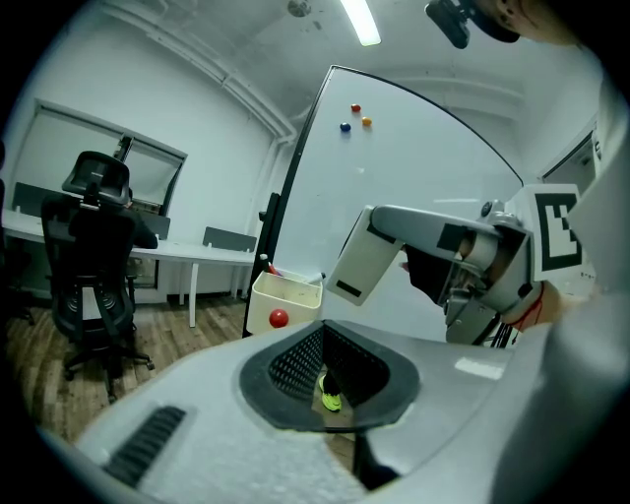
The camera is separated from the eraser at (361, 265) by 16 cm.
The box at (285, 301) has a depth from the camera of 23 cm.
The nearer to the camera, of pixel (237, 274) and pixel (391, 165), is pixel (391, 165).
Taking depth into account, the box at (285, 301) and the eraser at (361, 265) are 14 cm apart.
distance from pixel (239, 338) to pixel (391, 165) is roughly 178 cm
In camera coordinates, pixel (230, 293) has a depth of 213 cm.
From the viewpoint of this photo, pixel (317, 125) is 33 cm away.
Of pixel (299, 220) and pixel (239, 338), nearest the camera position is pixel (299, 220).
